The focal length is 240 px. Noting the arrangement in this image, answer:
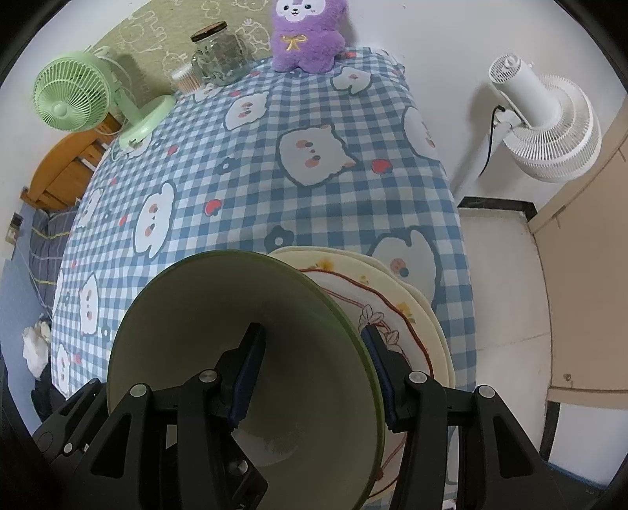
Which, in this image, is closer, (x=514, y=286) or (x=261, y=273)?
(x=261, y=273)

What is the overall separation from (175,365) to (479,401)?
0.479 ft

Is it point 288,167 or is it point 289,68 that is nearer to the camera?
point 288,167

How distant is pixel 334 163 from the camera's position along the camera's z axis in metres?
0.244

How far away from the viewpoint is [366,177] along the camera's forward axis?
0.760 feet

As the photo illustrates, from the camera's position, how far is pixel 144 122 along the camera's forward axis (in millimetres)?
355

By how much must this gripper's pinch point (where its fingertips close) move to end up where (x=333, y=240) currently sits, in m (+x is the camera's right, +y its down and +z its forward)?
(0.018, -0.062, 0.087)

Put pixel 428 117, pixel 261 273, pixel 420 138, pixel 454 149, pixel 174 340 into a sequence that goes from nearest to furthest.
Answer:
pixel 261 273 < pixel 174 340 < pixel 420 138 < pixel 428 117 < pixel 454 149

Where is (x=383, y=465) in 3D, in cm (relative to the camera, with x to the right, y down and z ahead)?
(4.6, 12.5, 11.2)

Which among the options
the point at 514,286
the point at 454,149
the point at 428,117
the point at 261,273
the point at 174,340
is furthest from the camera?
the point at 514,286

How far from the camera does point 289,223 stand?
0.750ft

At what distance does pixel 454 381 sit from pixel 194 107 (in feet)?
1.825

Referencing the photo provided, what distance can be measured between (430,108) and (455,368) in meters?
0.634

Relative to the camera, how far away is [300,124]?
0.275 meters

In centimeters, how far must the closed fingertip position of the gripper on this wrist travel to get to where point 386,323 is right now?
4.6

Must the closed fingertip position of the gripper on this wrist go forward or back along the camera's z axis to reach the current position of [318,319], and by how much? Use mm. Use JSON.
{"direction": "back", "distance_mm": 46}

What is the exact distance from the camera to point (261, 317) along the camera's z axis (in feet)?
0.368

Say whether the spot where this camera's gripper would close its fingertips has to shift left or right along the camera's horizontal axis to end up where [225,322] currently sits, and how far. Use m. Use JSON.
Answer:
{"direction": "left", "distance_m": 0.047}

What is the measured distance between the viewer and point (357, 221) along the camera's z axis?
218 millimetres

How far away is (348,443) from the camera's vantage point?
0.080 metres

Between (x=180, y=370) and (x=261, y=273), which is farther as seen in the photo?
(x=180, y=370)

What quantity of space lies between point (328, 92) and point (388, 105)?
3.75 inches

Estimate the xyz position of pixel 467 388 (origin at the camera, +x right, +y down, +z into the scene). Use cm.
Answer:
(13.2, 10.1, 15.5)

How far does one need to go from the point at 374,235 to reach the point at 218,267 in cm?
15.3

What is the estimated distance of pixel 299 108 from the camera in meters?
0.288

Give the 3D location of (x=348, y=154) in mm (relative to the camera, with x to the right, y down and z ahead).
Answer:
(40, -128, 246)

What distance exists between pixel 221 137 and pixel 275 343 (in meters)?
0.314
